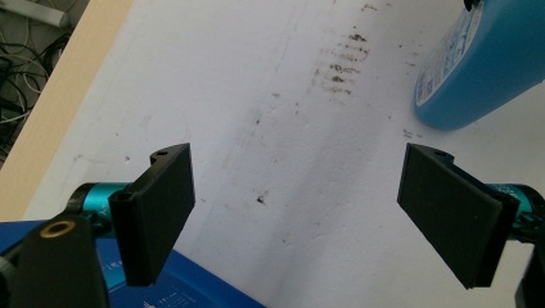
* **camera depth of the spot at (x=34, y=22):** 1.26 m
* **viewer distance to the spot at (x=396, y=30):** 0.26 m
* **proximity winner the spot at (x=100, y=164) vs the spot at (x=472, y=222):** The spot at (x=472, y=222)
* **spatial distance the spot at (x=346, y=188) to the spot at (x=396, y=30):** 0.16 m
